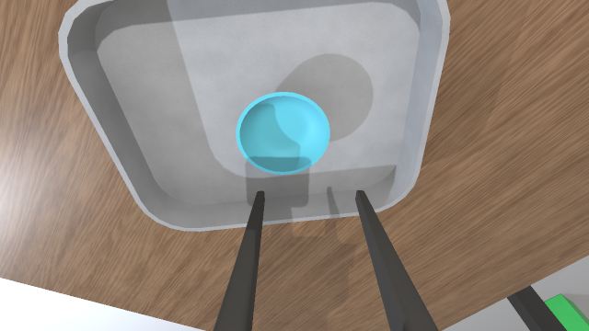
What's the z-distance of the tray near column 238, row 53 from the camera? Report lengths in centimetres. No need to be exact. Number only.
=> 21
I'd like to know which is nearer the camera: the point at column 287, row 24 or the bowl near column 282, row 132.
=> point at column 287, row 24
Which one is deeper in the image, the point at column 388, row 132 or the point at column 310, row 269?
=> point at column 310, row 269
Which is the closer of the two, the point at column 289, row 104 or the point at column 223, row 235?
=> point at column 289, row 104
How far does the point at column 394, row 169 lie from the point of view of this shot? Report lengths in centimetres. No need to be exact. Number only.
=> 28
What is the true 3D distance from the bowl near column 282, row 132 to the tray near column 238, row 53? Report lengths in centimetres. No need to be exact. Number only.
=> 7
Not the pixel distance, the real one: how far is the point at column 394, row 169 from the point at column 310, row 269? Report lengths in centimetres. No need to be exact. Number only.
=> 18
